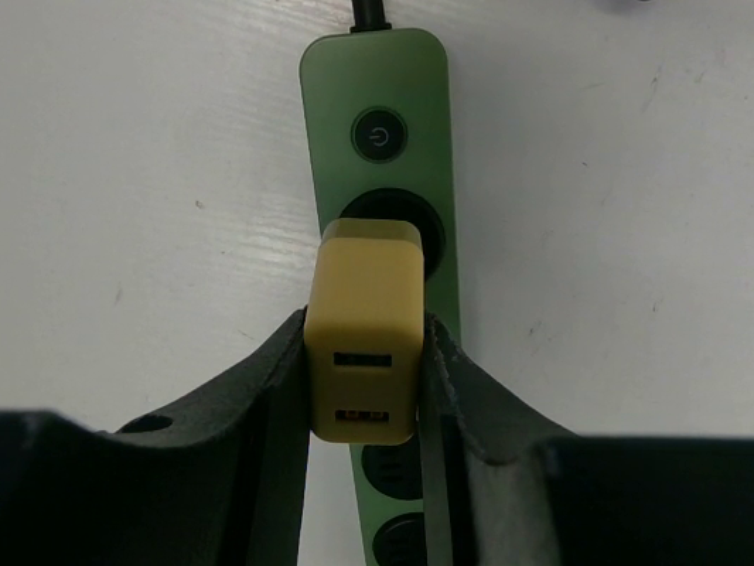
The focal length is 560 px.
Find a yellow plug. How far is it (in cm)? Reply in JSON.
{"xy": [364, 312], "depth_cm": 12.5}
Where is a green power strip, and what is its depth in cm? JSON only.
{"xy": [377, 106], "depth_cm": 17.0}
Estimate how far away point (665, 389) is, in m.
0.238
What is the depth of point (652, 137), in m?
0.202
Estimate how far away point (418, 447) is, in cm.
21.1
